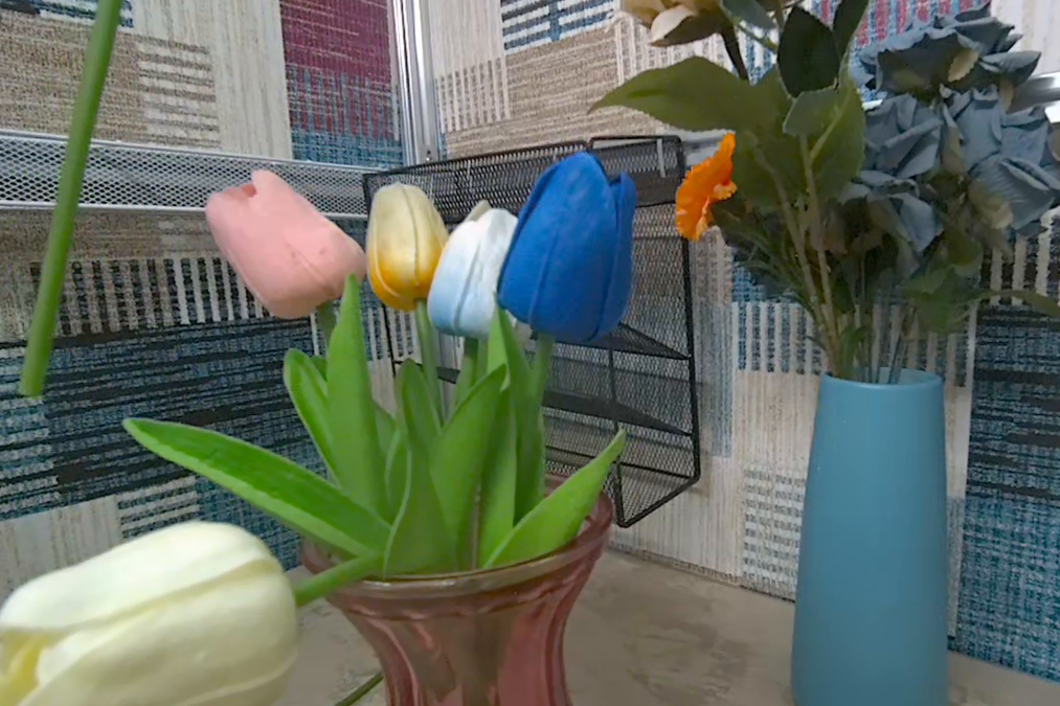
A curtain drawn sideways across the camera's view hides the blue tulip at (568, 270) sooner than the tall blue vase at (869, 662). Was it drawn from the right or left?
left
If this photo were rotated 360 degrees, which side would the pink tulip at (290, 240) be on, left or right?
left
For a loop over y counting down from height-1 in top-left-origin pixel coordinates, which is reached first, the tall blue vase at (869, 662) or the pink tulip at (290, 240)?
the tall blue vase
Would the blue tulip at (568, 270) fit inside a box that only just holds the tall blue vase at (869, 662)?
yes
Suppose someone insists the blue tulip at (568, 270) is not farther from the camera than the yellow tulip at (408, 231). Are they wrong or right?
right
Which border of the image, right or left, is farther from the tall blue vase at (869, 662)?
left
